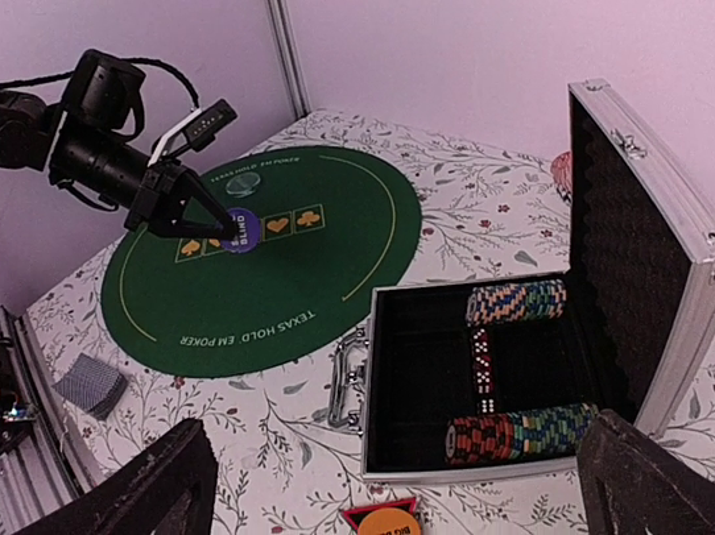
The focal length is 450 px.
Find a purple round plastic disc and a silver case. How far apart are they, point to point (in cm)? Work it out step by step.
Purple round plastic disc: pixel (249, 228), depth ≈ 43.8 cm
Silver case: pixel (713, 244), depth ≈ 16.5 cm
Difference in the image plane ≈ 28.6 cm
Depth difference = 43.8 - 16.5 = 27.3 cm
Total distance = √(difference in the image plane² + depth difference²) = √(28.6² + 27.3²) = 39.5 cm
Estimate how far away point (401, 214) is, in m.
0.60
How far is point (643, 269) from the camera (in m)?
0.27
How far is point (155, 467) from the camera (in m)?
0.07
